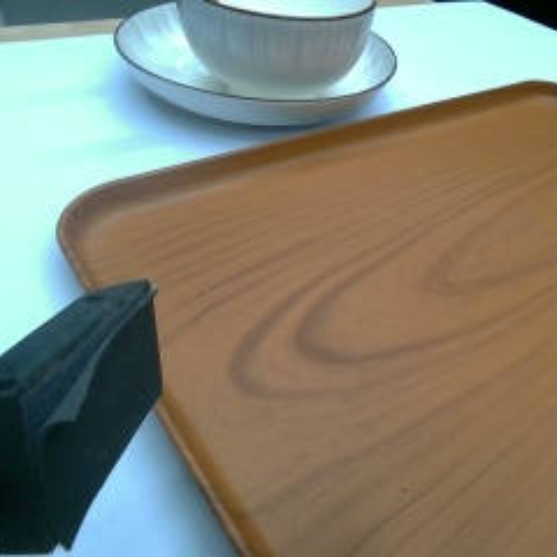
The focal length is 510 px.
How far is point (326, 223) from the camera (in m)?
0.243
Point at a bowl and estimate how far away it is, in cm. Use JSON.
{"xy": [277, 47], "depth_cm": 25.8}
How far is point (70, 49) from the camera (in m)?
0.361
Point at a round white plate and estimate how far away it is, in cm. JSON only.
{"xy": [212, 98], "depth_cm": 26.8}
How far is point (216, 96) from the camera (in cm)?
26.6
